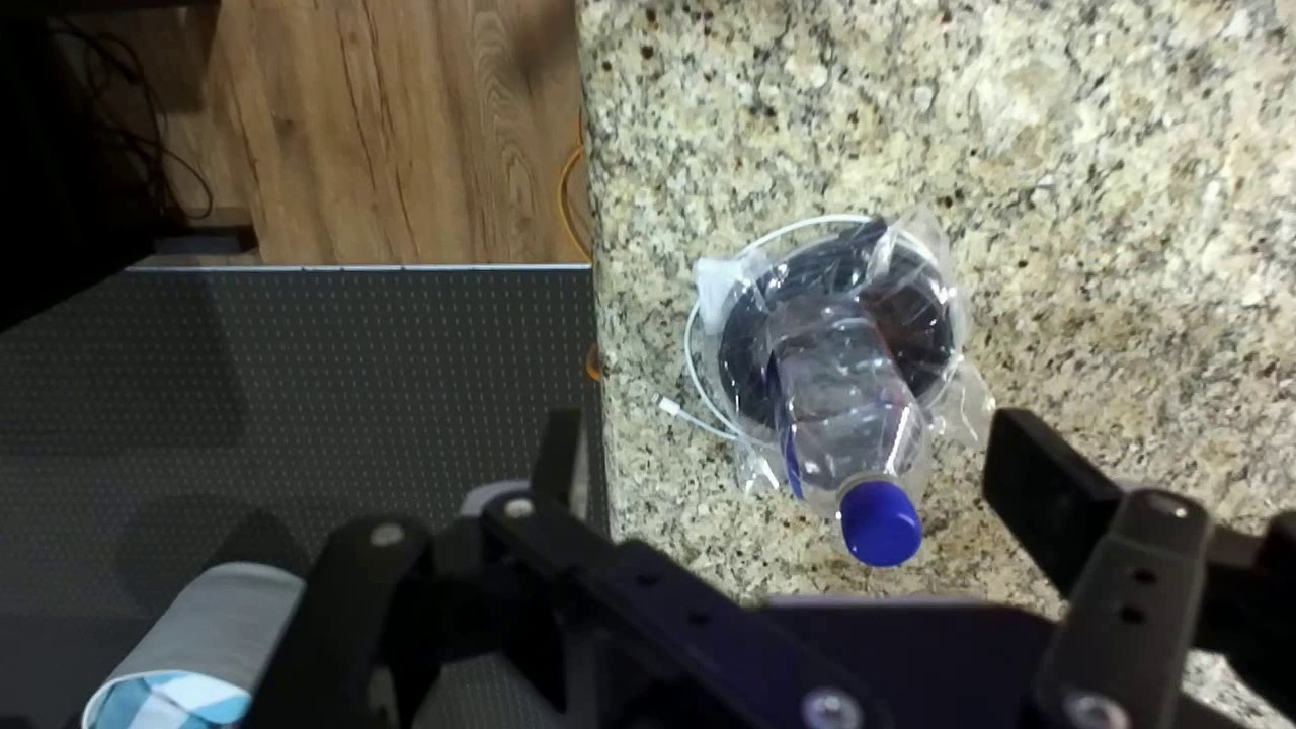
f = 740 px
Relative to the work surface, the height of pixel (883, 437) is 138 mm.
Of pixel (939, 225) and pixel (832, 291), pixel (832, 291) is higher.
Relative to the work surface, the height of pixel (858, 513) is 173 mm.
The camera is 412 mm above the work surface.
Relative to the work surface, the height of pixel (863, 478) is 156 mm.
